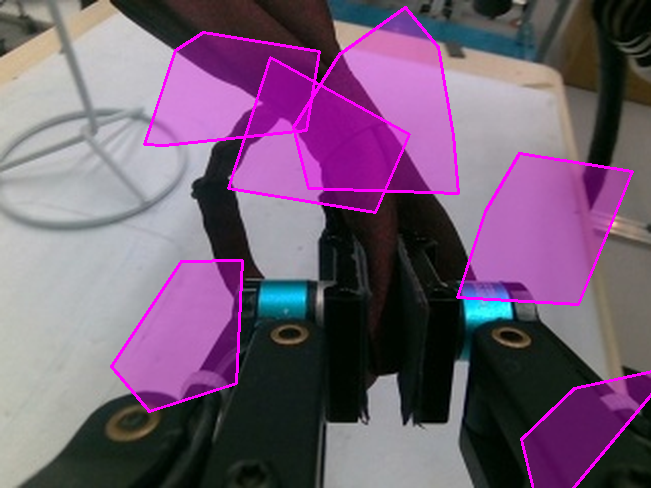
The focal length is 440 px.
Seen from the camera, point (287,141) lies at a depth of thirty-eight centimetres.
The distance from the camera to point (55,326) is twenty-five centimetres.
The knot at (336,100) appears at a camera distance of nine centimetres.
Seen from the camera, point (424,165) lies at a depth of thirty-seven centimetres.
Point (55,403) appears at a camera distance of twenty-two centimetres.
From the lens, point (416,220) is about nine centimetres away.
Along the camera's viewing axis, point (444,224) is ten centimetres out.
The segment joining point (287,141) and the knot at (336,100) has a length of thirty centimetres.
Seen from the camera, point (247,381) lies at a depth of six centimetres.
